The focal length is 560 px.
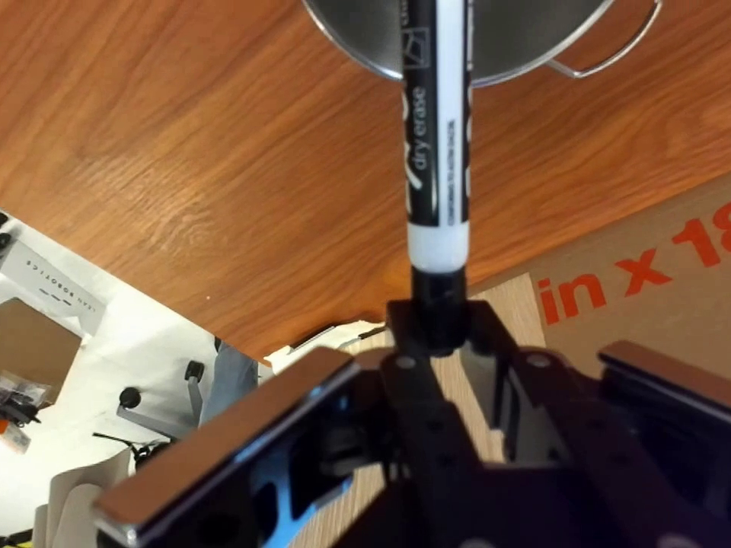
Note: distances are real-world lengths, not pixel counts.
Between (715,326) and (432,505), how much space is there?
213 mm

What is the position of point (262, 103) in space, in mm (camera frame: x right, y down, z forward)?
(-49, -81, 263)

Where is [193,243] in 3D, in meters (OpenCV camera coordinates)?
(-0.105, -0.019, 0.337)

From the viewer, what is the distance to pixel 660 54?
23.9 centimetres

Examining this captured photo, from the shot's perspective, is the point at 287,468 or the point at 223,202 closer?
the point at 287,468

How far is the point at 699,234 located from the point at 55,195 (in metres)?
0.338

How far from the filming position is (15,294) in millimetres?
1383

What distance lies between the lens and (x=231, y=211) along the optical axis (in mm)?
315

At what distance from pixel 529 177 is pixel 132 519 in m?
0.256

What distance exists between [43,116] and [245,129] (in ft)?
0.332

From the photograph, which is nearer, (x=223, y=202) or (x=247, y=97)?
(x=247, y=97)

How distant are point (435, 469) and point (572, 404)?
33mm

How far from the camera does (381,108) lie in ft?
0.864

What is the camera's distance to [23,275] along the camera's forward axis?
4.496ft

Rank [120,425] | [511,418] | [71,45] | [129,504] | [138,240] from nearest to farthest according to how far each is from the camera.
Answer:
[129,504] → [511,418] → [71,45] → [138,240] → [120,425]

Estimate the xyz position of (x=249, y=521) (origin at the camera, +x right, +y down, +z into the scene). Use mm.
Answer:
(-18, 39, 88)

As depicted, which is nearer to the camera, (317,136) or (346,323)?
(317,136)

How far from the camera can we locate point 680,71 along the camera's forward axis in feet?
0.801

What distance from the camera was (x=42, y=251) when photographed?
1.418m

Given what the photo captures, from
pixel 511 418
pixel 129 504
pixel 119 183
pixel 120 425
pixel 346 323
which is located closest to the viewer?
pixel 129 504

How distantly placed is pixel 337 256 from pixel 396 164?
0.250ft

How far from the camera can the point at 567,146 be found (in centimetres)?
27.5

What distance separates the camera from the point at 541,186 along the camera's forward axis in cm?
29.4
